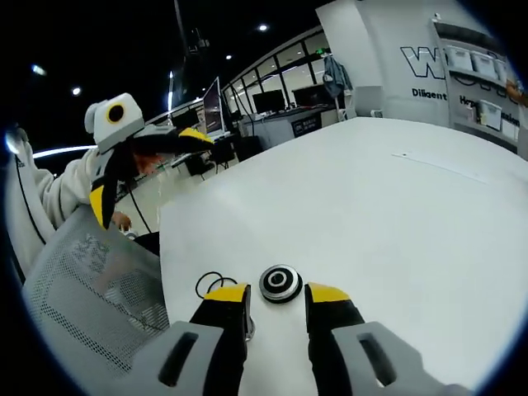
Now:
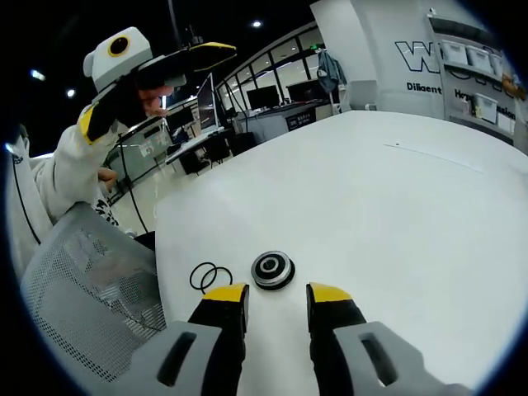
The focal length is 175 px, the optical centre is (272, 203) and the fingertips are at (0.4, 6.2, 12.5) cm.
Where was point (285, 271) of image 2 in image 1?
[292, 285]
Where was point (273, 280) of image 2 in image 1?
[281, 295]
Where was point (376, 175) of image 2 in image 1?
[383, 187]
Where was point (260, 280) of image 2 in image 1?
[267, 294]
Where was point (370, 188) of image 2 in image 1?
[376, 200]
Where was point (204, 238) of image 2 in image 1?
[209, 245]
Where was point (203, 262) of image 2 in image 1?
[209, 272]
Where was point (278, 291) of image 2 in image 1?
[285, 305]
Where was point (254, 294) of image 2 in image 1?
[261, 307]
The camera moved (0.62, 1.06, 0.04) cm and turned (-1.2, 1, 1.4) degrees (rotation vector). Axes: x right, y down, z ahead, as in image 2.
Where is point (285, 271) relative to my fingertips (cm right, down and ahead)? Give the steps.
In image 1: (292, 285)
Lens distortion: small
Without the rotation = (292, 285) rotated by (1.2, -1, -1.4) degrees = (291, 280)
Disparity in y = 280 - 271 = 9 px, too small to triangulate
Estimated depth ≈ 15.9 cm
Right of the camera ≈ 1.2 cm
Down from the camera ≈ 6.5 cm
Offset = (right, down, depth) - fingertips = (1.2, 6.5, 15.9) - (0.4, 6.2, 12.5) = (0.8, 0.3, 3.4) cm
Between the fingers? no
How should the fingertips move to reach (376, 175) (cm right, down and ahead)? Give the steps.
In image 1: (383, 187)
Lens distortion: too large to triangulate
Estimated depth ≈ 27.8 cm
Right of the camera ≈ 19.2 cm
Down from the camera ≈ -5.1 cm
Offset = (right, down, depth) - fingertips = (19.2, -5.1, 27.8) - (0.4, 6.2, 12.5) = (18.8, -11.3, 15.3) cm
Between the fingers? no
